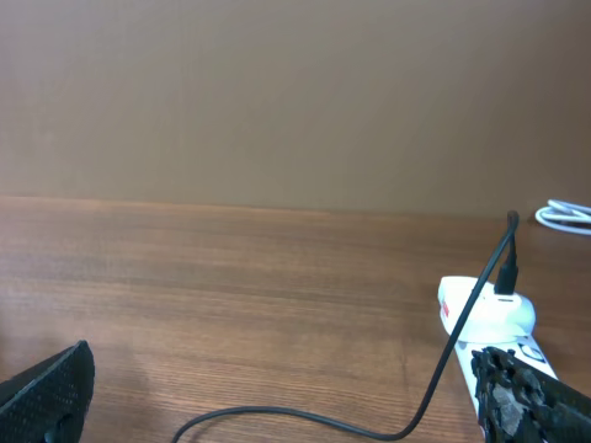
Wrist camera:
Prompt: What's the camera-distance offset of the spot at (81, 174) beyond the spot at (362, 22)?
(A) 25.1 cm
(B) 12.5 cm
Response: B

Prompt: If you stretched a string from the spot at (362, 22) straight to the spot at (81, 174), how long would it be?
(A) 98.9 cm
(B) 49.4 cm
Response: B

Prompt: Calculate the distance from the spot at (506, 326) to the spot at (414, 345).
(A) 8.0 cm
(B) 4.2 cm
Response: A

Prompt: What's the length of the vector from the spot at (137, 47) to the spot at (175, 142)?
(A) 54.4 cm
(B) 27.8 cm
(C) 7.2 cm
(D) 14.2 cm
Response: D

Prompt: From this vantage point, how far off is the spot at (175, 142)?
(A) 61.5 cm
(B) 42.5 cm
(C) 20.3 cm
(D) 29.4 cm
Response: A

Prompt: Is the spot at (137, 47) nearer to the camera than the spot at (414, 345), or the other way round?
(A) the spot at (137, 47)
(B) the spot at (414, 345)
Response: B

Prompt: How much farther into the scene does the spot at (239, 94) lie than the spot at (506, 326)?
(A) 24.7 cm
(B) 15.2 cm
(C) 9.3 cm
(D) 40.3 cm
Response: A

